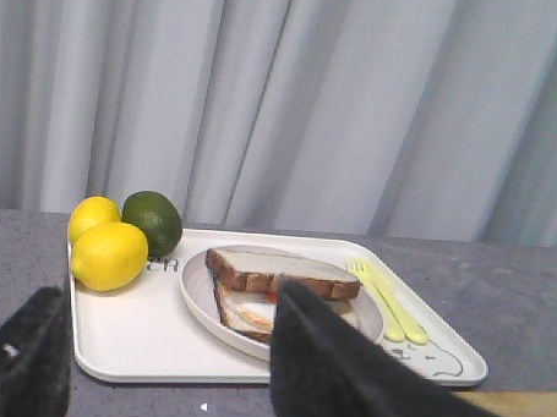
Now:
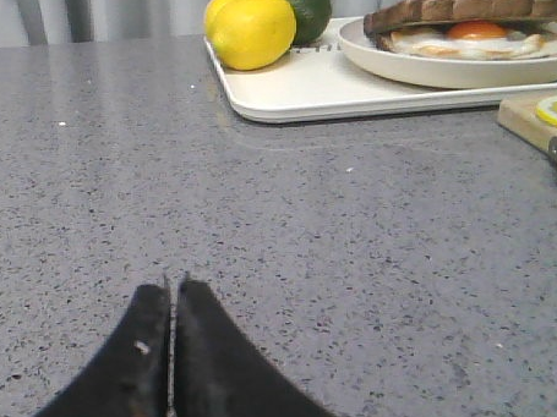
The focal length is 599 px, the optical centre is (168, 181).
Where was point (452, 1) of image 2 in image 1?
[271, 278]
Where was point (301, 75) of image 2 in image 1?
[145, 309]
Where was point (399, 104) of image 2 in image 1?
[213, 379]
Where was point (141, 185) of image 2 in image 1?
out of view
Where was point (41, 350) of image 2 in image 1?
out of view
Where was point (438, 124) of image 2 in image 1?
[242, 402]
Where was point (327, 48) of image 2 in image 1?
[174, 266]
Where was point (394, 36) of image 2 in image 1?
[225, 289]
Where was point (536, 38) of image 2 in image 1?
hidden
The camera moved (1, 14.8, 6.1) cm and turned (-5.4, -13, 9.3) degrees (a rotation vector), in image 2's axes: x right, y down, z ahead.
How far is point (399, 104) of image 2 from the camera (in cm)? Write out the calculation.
In image 1: (213, 379)
Lens distortion: small
Corrected for the turn = (213, 379) rotated by (5.4, 13, -9.3) degrees = (379, 305)
Disparity in y = 305 - 104 = 201 px
Pixels from centre = 305 - 181 = 124 px
Depth = (focal length * move down - pixels from centre * move ahead) / disparity = (599 * 14.8 - 124 * 6.1) / 201 = (8865.2 - 756.4) / 201 = 8108.8 / 201 = 40.3 cm
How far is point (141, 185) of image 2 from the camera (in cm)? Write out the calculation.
In image 1: out of view, so can't triangulate
Estimated depth ≈ 34.6 cm
